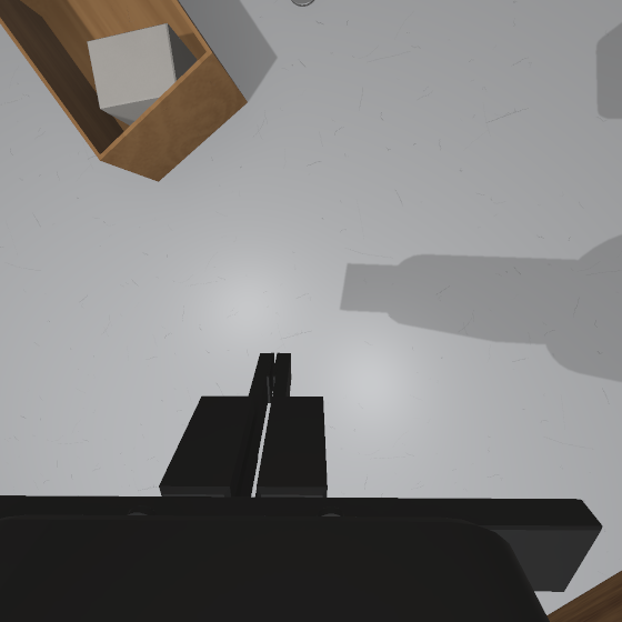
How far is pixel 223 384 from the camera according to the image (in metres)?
0.24

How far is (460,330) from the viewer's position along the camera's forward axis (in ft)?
0.71

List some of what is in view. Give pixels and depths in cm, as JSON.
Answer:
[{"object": "bin", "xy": [72, 83], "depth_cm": 19.4}, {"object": "block", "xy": [137, 69], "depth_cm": 17.7}]

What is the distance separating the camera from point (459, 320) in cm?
21.4

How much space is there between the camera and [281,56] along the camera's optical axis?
7.89 inches

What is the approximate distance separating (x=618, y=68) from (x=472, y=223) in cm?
10.8

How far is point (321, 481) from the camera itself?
6.5cm

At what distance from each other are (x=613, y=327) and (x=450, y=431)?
0.397 ft

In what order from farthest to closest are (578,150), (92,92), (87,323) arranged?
(87,323) > (92,92) > (578,150)

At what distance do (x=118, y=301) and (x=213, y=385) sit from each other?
0.317ft

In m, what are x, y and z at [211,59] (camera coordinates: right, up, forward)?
(-0.049, 0.124, 0.159)

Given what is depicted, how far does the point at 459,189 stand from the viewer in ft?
0.66

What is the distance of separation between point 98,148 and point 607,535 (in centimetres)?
40.9

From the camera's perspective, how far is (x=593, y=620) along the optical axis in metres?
0.79

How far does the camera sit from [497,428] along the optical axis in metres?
0.22

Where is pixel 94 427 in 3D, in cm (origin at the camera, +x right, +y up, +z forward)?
(-17.9, -9.6, 26.8)

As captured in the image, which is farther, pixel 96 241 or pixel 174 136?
pixel 96 241

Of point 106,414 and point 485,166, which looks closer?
point 485,166
